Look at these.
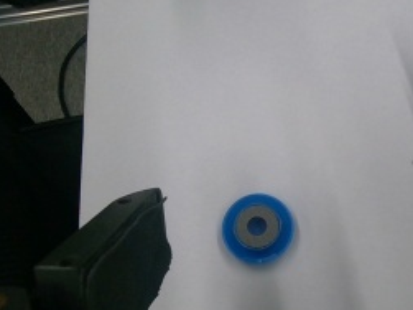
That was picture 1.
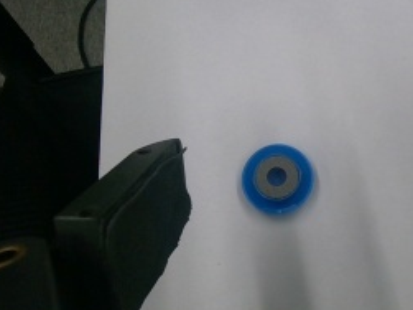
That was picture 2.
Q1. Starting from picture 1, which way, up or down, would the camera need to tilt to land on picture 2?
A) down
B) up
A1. A)

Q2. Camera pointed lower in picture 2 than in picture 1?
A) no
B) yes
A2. B)

